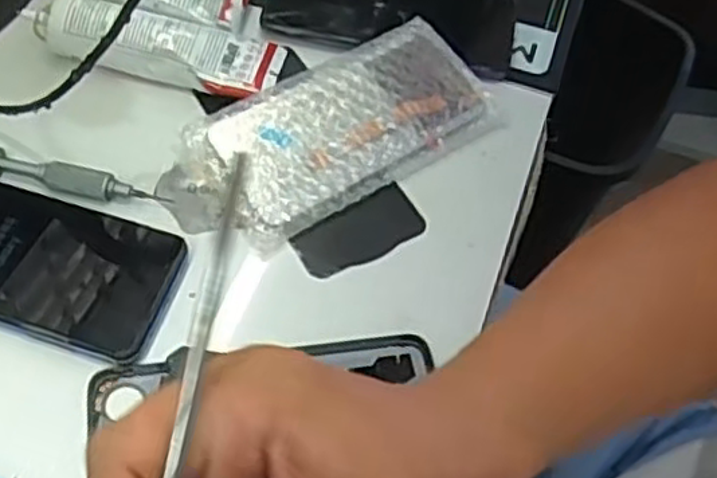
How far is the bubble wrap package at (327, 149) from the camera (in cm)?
47.5
